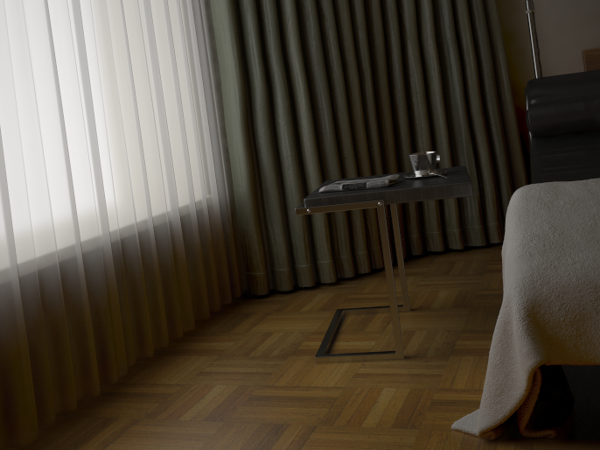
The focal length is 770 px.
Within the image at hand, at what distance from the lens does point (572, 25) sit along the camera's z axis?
3975 millimetres

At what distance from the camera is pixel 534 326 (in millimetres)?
1767

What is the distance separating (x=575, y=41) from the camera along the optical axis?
398 cm

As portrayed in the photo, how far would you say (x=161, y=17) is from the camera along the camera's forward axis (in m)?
2.89

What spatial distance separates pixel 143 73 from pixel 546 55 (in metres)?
2.30

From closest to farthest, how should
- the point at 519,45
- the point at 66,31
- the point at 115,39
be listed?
the point at 66,31, the point at 115,39, the point at 519,45

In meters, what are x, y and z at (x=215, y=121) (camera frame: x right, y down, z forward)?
(-0.36, -0.44, 3.25)

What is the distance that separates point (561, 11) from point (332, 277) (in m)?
1.85

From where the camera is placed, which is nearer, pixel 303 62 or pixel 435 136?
pixel 303 62

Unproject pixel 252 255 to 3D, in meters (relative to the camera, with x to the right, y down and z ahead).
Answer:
(-0.21, 0.13, 3.42)

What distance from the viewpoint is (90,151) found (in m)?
2.39

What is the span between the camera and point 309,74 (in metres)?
3.46

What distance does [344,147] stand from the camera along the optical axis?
3.54 meters

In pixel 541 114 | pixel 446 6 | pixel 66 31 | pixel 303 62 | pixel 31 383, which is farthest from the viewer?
pixel 446 6

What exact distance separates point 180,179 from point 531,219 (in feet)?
4.73

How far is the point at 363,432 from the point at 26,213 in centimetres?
105

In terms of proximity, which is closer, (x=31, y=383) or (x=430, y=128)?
(x=31, y=383)

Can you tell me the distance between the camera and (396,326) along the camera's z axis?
97.1 inches

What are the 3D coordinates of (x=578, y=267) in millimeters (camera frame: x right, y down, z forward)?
(615, 89, 1791)

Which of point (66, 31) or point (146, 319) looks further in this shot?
point (146, 319)

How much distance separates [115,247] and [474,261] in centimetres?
181

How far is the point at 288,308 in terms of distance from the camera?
323 cm

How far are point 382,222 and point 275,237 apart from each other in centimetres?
108
